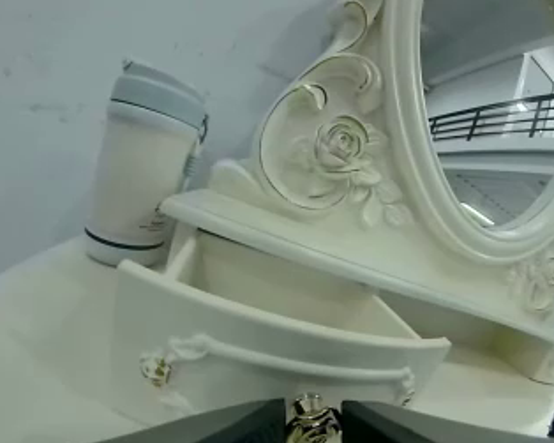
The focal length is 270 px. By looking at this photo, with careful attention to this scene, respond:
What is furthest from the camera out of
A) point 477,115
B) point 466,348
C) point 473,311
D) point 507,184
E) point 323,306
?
point 477,115

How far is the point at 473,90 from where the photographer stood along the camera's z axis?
3338mm

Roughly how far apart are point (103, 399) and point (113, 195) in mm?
171

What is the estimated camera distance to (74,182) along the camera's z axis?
31.5 cm

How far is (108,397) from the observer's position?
0.361ft

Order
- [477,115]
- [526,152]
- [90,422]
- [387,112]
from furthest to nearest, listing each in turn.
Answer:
[477,115]
[526,152]
[387,112]
[90,422]

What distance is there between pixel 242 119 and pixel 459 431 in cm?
35.0

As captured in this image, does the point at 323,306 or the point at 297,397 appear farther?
the point at 323,306

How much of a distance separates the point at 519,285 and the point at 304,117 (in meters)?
0.478

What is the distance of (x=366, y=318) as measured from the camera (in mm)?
180

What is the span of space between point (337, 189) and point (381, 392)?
0.753 feet

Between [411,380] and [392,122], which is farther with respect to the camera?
[392,122]

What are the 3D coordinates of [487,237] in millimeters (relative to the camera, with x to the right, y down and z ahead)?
(312, 14, 323)

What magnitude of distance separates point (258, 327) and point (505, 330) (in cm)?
50.2

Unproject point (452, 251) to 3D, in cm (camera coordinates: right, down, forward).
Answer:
(25.2, 3.7, 33.1)

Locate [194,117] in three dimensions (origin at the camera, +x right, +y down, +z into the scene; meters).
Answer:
(-0.077, -0.098, 0.245)

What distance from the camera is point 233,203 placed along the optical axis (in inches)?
10.20

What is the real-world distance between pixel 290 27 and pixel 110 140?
0.258m

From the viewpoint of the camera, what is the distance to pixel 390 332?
0.460 feet

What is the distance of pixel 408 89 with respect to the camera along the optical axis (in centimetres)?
27.7

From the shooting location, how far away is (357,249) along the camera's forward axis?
1.046 feet

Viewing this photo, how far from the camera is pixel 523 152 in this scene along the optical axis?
2.721 metres

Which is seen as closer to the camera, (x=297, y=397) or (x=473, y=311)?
(x=297, y=397)
